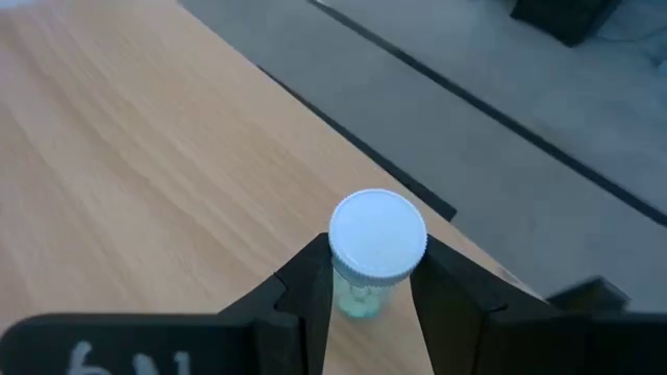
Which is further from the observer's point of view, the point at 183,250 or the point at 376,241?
the point at 183,250

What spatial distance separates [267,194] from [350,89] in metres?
1.59

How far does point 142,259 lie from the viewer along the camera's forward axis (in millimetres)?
142

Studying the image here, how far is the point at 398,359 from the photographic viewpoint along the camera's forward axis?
131mm

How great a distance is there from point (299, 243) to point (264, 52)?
1.80 meters

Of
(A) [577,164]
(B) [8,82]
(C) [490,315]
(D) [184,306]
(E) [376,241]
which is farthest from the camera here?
(A) [577,164]

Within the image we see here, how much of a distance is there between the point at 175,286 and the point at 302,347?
9.4 centimetres

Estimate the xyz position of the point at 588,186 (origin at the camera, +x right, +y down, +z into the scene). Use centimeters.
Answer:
(109.8, -1.0, 146.8)

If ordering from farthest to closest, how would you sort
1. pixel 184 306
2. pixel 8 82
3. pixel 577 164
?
pixel 577 164 > pixel 8 82 > pixel 184 306

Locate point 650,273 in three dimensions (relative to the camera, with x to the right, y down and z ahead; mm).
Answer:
(1183, 319, 1267)

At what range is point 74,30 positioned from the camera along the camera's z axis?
21.4 cm

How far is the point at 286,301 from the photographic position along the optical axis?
0.06m

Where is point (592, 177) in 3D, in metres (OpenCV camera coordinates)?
(1.147, -0.053, 1.507)

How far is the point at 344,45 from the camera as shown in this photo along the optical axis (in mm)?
1870

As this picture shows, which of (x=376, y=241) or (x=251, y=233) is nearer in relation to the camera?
(x=376, y=241)

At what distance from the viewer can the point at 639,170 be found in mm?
1552

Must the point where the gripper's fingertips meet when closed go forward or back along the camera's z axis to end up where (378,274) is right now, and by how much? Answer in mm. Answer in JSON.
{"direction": "back", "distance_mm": 23}

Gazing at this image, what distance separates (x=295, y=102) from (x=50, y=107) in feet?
0.43

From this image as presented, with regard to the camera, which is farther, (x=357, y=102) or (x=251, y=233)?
(x=357, y=102)

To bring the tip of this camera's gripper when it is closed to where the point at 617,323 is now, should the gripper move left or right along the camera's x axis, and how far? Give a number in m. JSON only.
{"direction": "right", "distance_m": 0.019}

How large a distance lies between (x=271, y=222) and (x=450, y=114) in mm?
1640

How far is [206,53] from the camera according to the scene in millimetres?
215

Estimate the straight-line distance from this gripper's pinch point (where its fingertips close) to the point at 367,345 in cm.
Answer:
4.9

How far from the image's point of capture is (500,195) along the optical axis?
1.40 metres

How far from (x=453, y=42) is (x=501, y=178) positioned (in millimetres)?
995

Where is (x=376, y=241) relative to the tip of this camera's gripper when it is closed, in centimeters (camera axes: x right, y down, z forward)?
(0.0, -0.5, -1.9)

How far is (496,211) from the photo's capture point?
135.1 cm
